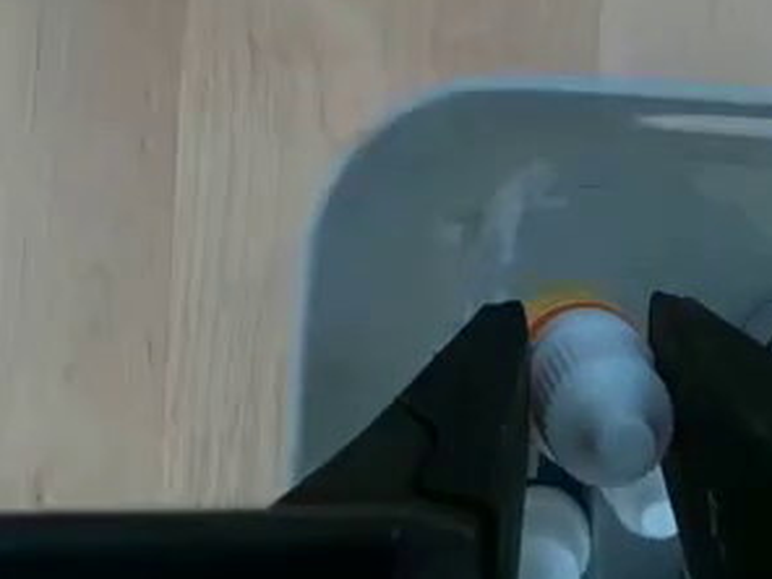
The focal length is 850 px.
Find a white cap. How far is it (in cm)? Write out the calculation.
Pixel: (595, 387)
Endpoints: (559, 316), (636, 482)
Apparent span = √((636 − 559)² + (482 − 316)²) = 183 px
Actual span ≈ 2.0 cm
Depth = focal length × actual span ÷ apparent span = 850 × 2.0 ÷ 183 = 9.3 cm
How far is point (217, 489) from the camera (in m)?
0.187
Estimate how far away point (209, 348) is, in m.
0.187
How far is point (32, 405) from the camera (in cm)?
19.3
